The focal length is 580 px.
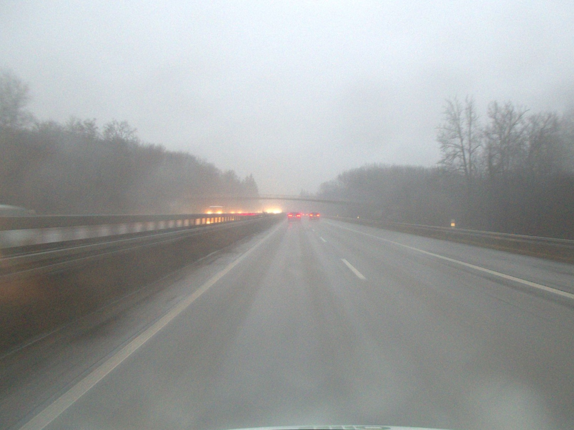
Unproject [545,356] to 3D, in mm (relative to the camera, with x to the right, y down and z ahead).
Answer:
(2785, 1455, 6127)

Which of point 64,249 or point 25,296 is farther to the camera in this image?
point 64,249

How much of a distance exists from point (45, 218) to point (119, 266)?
1604 mm

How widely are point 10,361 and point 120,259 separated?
4909 mm

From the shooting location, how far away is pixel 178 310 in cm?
914

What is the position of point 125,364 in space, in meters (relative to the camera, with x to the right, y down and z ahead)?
(-1.65, 1.47, 6.05)

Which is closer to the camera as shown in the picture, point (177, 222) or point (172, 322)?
point (172, 322)

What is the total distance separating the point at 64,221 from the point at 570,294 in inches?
380

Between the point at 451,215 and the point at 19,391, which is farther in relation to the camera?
the point at 451,215

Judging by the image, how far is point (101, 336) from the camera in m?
7.23

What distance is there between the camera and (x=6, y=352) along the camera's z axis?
5849mm

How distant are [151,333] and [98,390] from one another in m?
2.13

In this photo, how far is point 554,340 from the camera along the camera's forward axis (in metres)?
7.10

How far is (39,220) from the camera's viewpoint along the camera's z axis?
899cm

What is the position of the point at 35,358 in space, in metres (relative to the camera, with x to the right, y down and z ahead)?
(-2.58, 1.41, 6.09)

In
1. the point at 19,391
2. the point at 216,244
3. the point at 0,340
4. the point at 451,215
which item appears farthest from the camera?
the point at 451,215

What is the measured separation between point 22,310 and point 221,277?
7.28 m

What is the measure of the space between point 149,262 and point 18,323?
525 cm

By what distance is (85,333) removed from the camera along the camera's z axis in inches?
299

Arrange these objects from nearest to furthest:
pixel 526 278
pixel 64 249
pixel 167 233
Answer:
pixel 64 249, pixel 526 278, pixel 167 233

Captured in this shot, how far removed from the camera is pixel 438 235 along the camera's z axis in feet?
121

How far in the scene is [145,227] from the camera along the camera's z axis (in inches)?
628

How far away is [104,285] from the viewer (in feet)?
28.1
